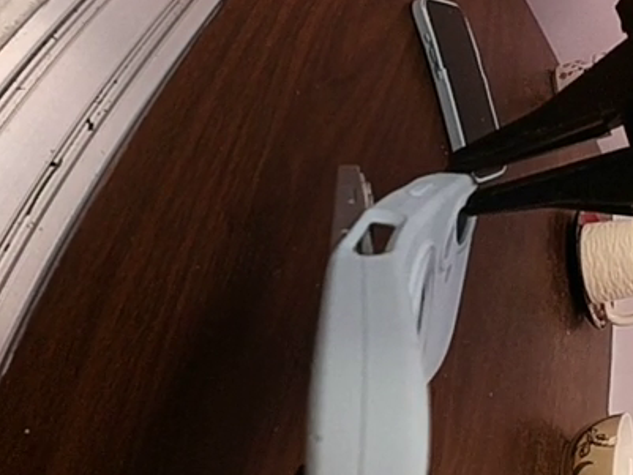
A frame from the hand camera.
[request] Please report the distance between the lens and the point at (367,291). (Unit: mm)
[reply] about 73 mm
[request] Find the distance between the point at (423,54) and the camera. (Unit: mm)
[reply] about 382 mm
[request] Of the point at (490,114) and the point at (169,100), which one is farther from the camera?
[reply] the point at (490,114)
